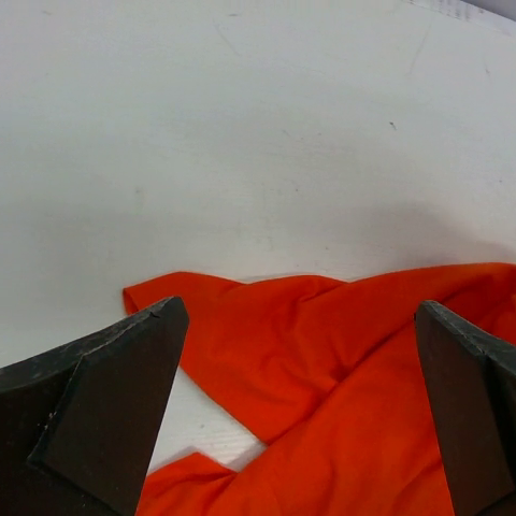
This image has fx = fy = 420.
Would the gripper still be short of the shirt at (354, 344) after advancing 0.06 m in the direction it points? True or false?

true

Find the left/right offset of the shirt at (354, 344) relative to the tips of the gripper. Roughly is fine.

right 0.04 m

